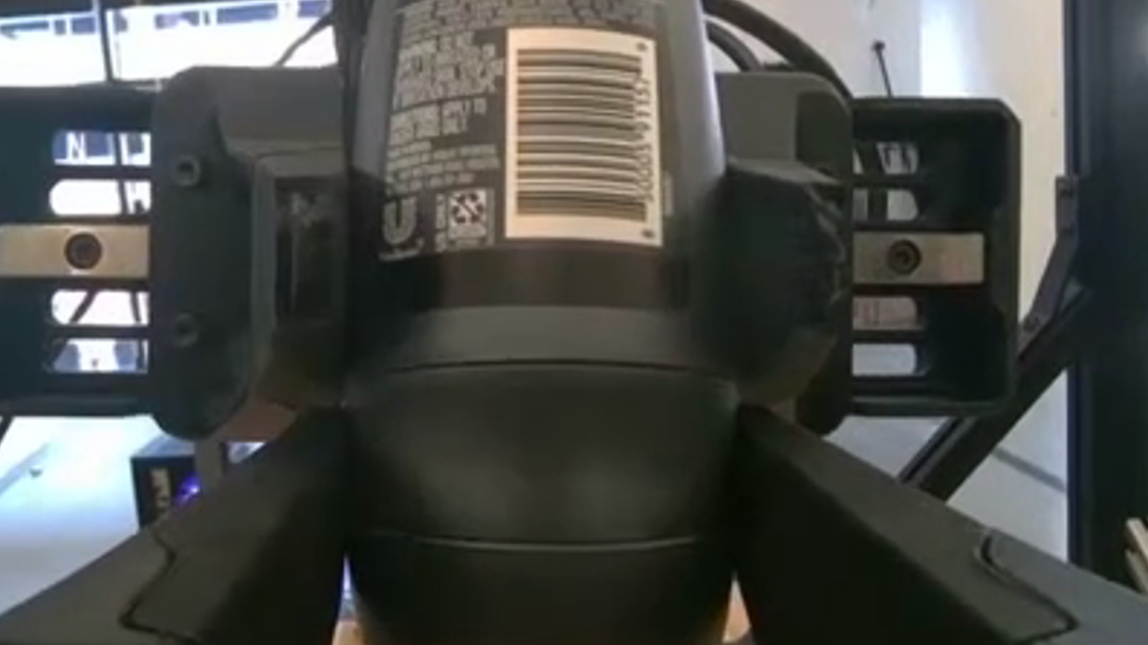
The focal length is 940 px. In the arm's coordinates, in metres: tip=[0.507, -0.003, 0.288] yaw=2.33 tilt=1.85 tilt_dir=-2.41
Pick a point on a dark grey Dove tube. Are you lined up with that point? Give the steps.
Dark grey Dove tube: at (530, 183)
Where the gripper would land, going straight down: (552, 440)
Gap right in the image: about -0.002 m
Gap up in the image: about -0.012 m, ignoring height (the point only appears above the landing spot because of the viewpoint)
Image right, in the arm's axes = (cos(yaw), sin(yaw)) = (cos(2.33), sin(2.33)) = (-0.688, 0.725)
Image up, in the arm's axes = (-sin(yaw), cos(yaw)) = (-0.725, -0.688)
Move = gap right * image right + gap up * image up = -0.002 * (-0.688, 0.725) + (-0.012) * (-0.725, -0.688) = (0.010, 0.007) m
Goal = tip + move = (0.507, -0.003) + (0.010, 0.007) = (0.517, 0.004) m
Length of the move = sqrt(0.010^2 + 0.007^2) = 0.012 m
Lined up (within 0.02 m)? 0.012 < 0.02, so yes
